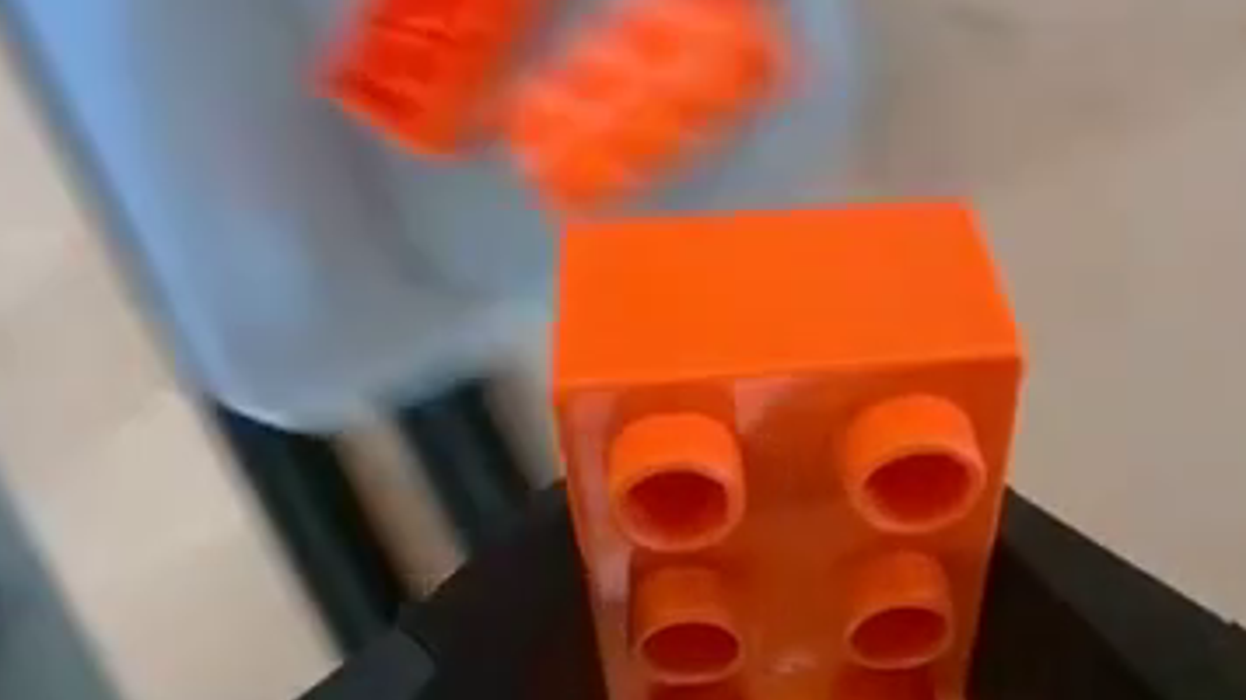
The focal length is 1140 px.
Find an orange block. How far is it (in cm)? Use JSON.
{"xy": [785, 341], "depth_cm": 7.5}
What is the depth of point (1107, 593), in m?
0.079
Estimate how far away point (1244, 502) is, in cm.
23.8
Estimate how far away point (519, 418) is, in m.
0.288
